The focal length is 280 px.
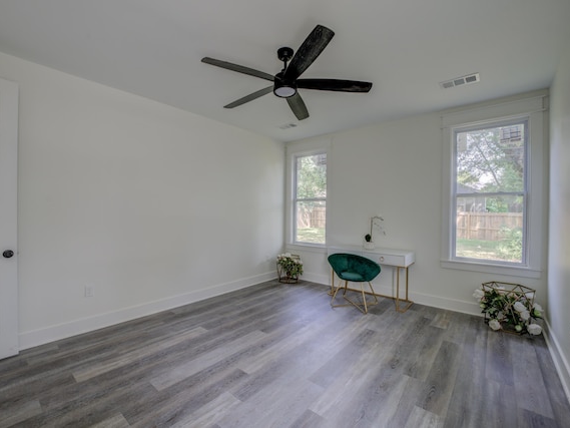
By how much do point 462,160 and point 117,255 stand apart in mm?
4449

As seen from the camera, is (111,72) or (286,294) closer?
(111,72)

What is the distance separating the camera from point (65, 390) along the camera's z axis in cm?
191

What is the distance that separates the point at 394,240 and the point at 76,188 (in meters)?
4.12

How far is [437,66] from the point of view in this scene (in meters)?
2.69

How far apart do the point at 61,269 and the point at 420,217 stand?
4.39m

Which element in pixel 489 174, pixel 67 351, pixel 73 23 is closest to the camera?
pixel 73 23

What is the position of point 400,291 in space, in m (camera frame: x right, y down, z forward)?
(1.68, 1.13, 4.16)

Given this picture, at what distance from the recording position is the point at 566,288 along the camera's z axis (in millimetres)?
2311

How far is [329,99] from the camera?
133 inches

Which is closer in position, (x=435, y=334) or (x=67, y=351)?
(x=67, y=351)

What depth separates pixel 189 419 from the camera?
1.69 m

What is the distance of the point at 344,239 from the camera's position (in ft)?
15.6

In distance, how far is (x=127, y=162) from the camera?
10.3 feet

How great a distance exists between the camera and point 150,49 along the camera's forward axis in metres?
2.33

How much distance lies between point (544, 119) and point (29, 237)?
5449 millimetres

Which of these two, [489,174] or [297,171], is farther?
[297,171]

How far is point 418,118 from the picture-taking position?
4.00 meters

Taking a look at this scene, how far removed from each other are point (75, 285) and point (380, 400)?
2.99 meters

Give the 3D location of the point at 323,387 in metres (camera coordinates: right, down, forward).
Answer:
(0.28, 1.28, 2.07)

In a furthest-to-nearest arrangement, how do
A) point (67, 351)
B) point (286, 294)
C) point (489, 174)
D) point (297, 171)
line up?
point (297, 171), point (286, 294), point (489, 174), point (67, 351)

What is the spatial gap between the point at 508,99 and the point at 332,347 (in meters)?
3.48

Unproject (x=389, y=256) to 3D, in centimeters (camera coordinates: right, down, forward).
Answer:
(142, 58, 387)
